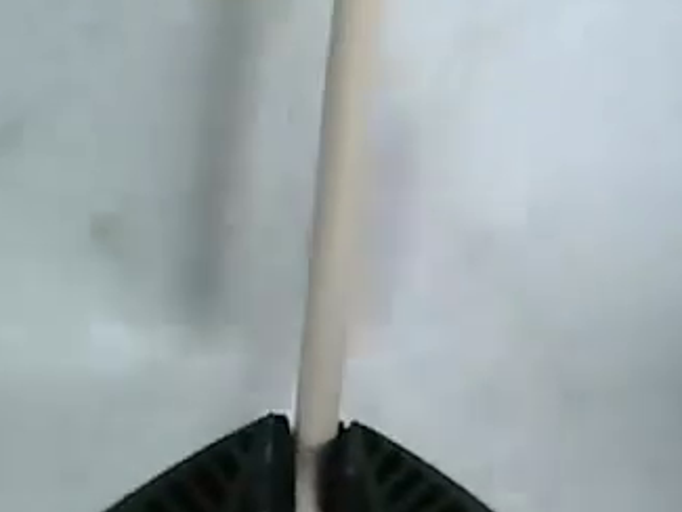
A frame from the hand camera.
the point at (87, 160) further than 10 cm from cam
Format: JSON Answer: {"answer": true}
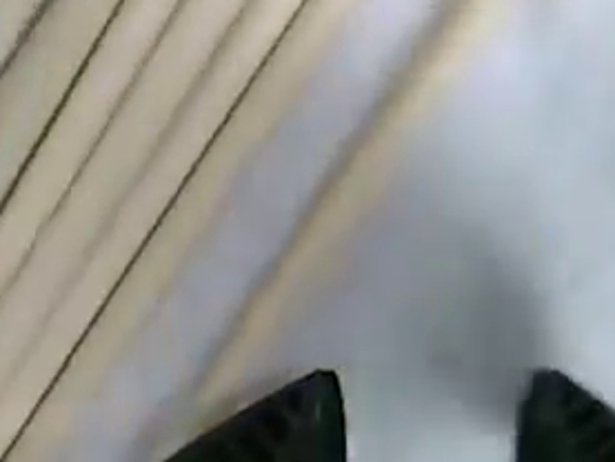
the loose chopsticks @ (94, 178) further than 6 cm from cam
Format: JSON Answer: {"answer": true}
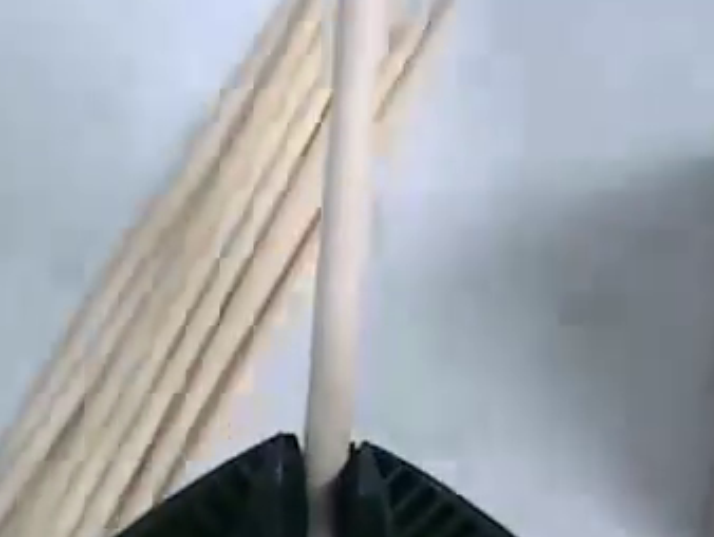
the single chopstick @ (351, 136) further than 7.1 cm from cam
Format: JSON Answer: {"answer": true}
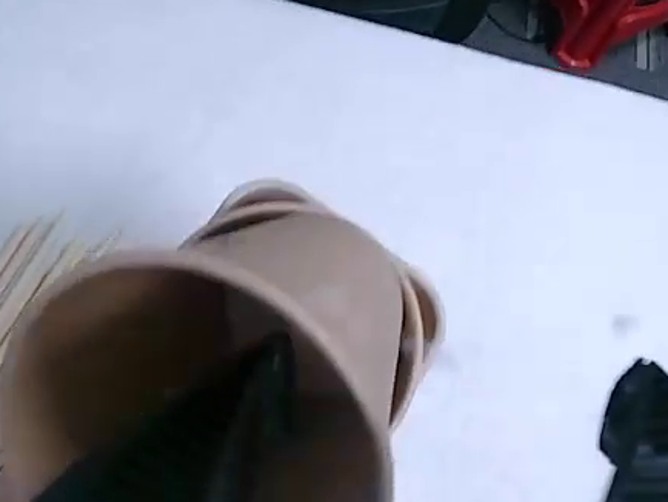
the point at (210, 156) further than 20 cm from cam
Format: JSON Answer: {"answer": true}
